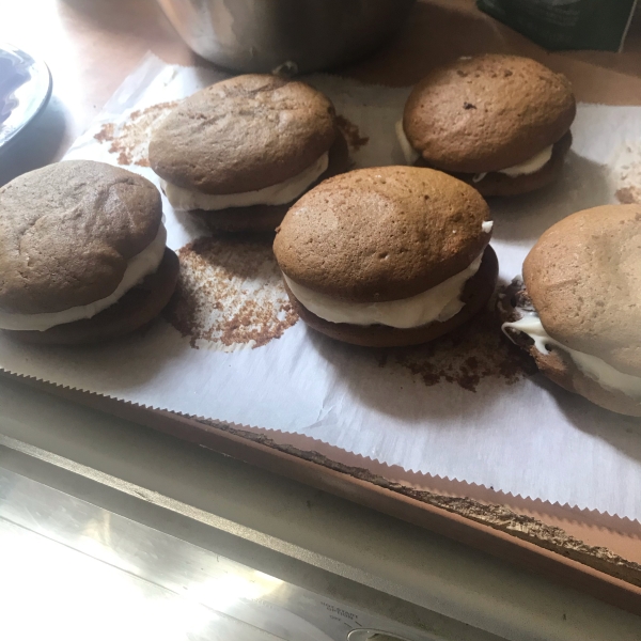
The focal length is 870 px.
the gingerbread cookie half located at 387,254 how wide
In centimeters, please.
Just about 8.0 centimeters.
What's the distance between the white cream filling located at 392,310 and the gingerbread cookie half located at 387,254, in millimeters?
It's about 21 millimeters.
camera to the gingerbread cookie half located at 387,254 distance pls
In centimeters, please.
It's roughly 31.3 centimeters from the lens.
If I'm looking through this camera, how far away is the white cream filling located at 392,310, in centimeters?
Roughly 32.0 centimeters.
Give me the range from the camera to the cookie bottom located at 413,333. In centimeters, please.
It's 32.5 centimeters away.
